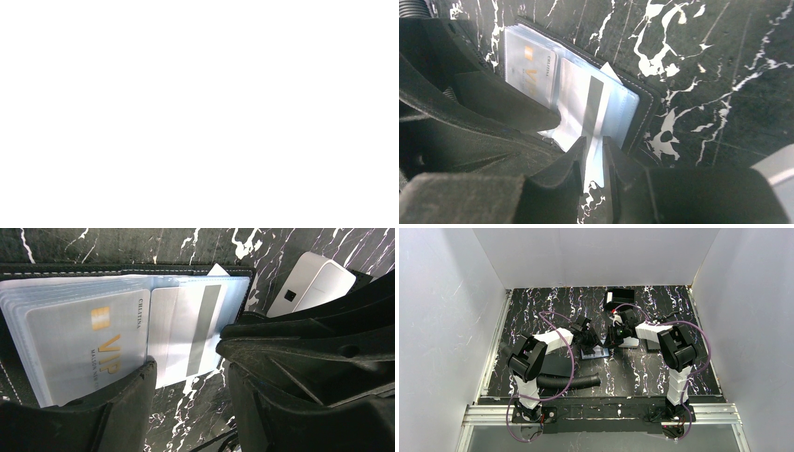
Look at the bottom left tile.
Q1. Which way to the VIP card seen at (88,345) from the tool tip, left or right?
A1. left

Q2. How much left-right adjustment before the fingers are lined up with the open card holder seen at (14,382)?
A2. 92mm to the left

